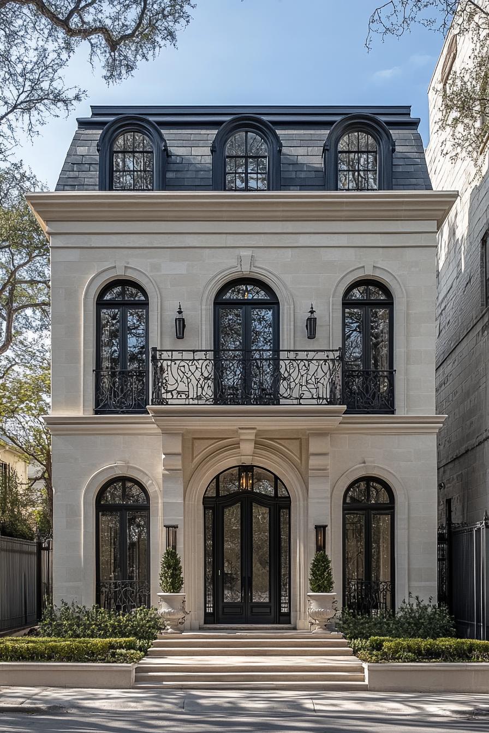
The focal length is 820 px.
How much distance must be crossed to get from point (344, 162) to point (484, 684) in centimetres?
1057

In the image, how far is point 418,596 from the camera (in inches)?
637

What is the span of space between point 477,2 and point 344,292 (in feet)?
24.1

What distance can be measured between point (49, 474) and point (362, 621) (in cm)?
1418

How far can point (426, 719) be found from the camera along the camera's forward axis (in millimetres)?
11070

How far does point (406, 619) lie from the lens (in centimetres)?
1524

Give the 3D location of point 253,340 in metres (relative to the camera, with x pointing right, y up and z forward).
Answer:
(0.19, 0.54, 17.11)

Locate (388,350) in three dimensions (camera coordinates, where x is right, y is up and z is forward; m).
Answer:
(2.98, 0.32, 17.03)

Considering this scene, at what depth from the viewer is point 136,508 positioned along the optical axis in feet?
54.7

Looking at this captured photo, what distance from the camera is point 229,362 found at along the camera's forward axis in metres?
16.7

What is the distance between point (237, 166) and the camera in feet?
57.5

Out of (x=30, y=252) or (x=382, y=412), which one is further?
(x=30, y=252)

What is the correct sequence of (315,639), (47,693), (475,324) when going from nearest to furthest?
1. (47,693)
2. (315,639)
3. (475,324)

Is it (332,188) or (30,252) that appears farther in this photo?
(30,252)

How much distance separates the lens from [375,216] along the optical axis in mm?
17062

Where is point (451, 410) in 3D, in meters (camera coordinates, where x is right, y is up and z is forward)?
(5.31, -1.13, 21.03)

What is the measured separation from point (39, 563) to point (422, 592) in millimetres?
9333

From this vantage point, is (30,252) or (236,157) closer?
(236,157)

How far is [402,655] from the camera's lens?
13.3 meters

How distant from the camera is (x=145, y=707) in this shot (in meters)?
11.8

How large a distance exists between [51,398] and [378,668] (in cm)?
806

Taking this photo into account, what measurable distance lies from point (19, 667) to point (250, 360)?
6.86 meters

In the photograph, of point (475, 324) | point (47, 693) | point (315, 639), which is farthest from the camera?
point (475, 324)
